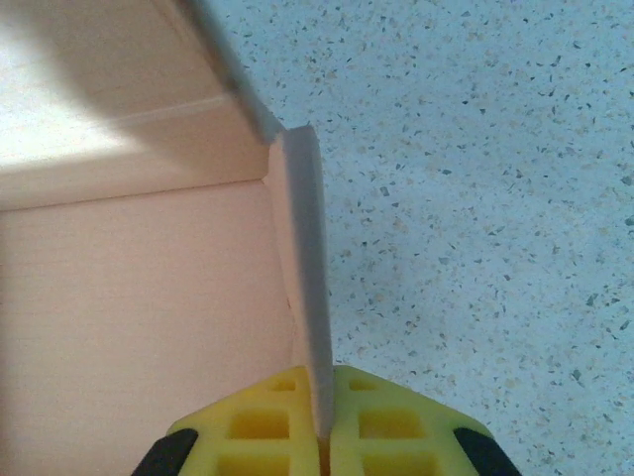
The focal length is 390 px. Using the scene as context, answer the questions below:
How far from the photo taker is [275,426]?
0.071 metres

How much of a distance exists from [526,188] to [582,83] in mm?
51

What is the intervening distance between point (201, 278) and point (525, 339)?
13.8 centimetres

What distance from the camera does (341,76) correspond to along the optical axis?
180mm

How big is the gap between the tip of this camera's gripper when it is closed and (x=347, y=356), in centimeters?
8.4

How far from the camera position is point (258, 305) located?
0.104m

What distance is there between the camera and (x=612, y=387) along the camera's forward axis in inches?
6.29

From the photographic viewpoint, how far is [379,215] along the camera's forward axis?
0.576 feet

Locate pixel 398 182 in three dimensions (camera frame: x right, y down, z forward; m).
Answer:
(0.036, -0.027, 0.175)

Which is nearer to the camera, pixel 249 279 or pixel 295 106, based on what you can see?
pixel 249 279

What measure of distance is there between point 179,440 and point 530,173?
16.8 centimetres

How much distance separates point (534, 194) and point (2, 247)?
19.8 cm

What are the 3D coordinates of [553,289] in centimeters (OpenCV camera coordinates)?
(10.0, 2.0, 16.4)

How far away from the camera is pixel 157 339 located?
110 mm

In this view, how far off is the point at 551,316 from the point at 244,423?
14.7cm

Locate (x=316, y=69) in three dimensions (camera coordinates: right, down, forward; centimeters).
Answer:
(-0.1, -8.1, 18.2)

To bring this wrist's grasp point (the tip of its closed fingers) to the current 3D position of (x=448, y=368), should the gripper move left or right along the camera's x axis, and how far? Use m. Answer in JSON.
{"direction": "right", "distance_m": 0.055}

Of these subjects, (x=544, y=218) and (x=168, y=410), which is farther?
(x=544, y=218)

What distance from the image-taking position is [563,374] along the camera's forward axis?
0.163 metres

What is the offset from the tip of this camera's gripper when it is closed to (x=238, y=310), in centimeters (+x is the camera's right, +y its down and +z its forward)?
(-2.3, -1.6, 1.2)

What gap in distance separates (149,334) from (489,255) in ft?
0.452

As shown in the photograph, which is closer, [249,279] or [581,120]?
[249,279]

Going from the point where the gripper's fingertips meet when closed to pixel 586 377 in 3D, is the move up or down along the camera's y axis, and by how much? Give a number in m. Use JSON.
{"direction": "down", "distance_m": 0.022}

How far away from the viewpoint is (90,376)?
0.373ft

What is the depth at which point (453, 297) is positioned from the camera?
0.170 m
